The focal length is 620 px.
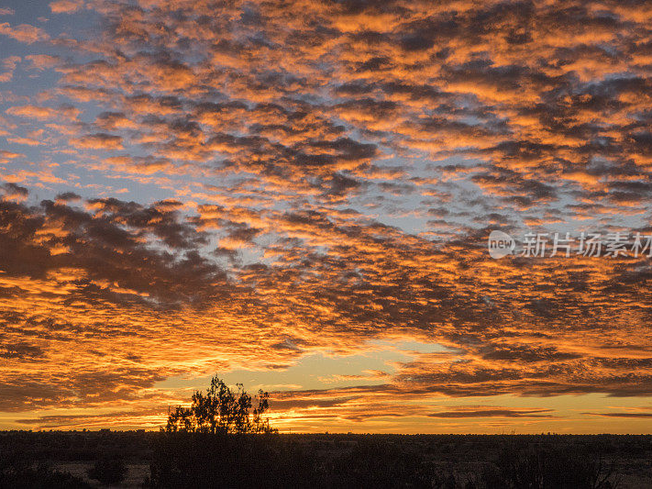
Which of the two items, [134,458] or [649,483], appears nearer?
[649,483]

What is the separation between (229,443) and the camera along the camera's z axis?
24145 mm

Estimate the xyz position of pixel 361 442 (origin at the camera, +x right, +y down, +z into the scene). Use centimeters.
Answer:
(163, 906, 2811)

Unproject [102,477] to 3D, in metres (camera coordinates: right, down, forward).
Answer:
(-12.95, 13.49, 35.56)

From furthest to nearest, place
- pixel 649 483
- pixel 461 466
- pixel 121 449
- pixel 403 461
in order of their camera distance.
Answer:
pixel 121 449
pixel 461 466
pixel 649 483
pixel 403 461

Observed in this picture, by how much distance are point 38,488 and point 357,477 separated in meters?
13.8

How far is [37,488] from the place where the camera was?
26.3 meters

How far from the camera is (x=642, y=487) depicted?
114 feet

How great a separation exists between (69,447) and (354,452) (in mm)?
50381

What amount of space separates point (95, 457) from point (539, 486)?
140 ft

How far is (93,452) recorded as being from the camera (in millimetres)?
56539

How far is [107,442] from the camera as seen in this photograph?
7930cm

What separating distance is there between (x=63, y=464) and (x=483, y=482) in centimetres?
3420

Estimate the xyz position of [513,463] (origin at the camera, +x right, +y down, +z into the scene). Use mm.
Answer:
(7753, 9093, 25515)

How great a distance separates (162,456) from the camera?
2442cm

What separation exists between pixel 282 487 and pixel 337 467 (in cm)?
379

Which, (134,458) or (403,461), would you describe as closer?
(403,461)

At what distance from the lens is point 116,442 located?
79305 mm

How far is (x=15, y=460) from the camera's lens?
43195 millimetres

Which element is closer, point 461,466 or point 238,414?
point 238,414

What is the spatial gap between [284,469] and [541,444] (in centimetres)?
6216

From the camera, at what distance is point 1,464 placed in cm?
3776

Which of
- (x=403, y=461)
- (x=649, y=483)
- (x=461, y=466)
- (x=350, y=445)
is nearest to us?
(x=403, y=461)
